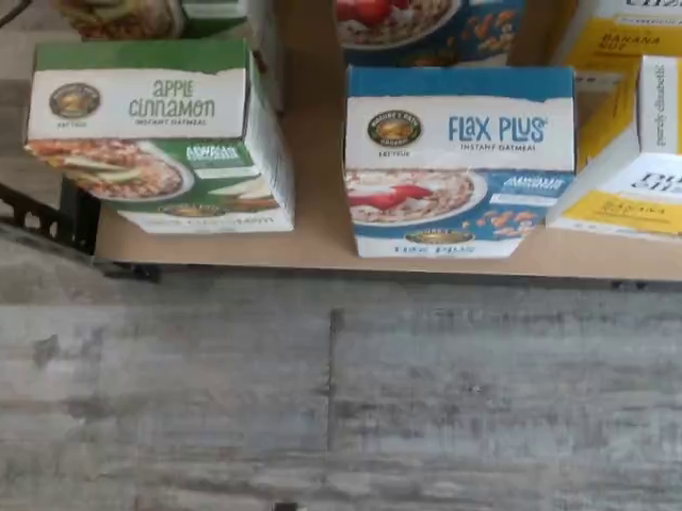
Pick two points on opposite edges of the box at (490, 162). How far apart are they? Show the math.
True size ≈ 12.1 cm
Endpoints: (345, 162), (573, 163)
Apparent size = √((573 − 345)² + (163 − 162)²) = 228 px
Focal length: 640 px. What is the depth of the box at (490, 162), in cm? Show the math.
Distance from the camera = focal length × true size / apparent size = 640 × 12.1 / 228 = 34.0 cm
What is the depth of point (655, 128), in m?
0.347
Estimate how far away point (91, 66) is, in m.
0.370
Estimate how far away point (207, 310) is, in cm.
63.1
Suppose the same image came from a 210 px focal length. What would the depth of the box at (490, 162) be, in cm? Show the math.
Distance from the camera = focal length × true size / apparent size = 210 × 12.1 / 228 = 11.1 cm
